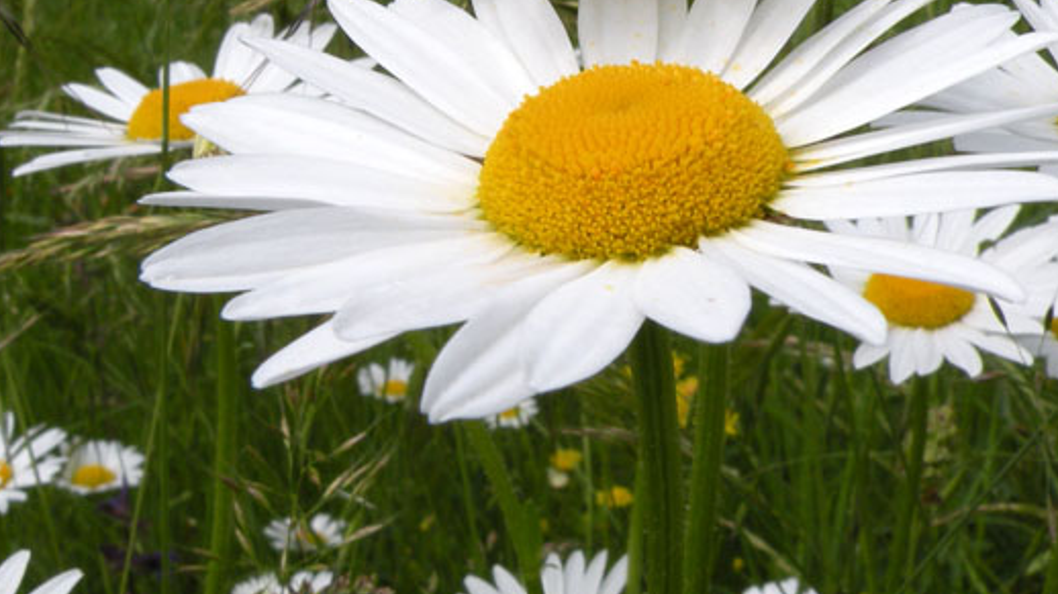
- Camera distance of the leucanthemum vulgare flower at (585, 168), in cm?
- 12.4 centimeters
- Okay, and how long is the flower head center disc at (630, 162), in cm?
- 1.7 centimeters
